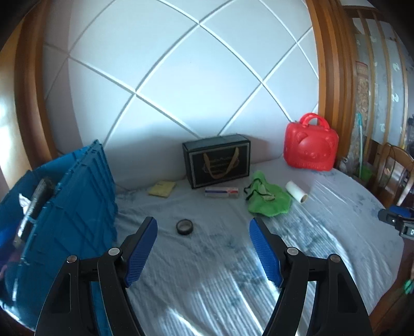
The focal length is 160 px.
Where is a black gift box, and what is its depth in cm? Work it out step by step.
Position in the image: (216, 164)
Opposite edges: (185, 166), (250, 154)
Apparent size = sqrt((250 - 185)^2 + (166 - 154)^2) = 66 px
True size: about 28.6 cm
Depth = focal length * true size / apparent size = 160 * 28.6 / 66 = 69.3 cm
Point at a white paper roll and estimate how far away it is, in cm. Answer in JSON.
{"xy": [296, 191], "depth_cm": 55.5}
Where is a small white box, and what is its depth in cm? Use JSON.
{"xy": [221, 191], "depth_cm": 62.9}
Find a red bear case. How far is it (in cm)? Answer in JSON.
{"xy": [311, 150], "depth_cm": 65.2}
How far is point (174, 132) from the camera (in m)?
0.676
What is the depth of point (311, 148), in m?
0.648
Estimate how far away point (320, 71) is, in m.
0.611
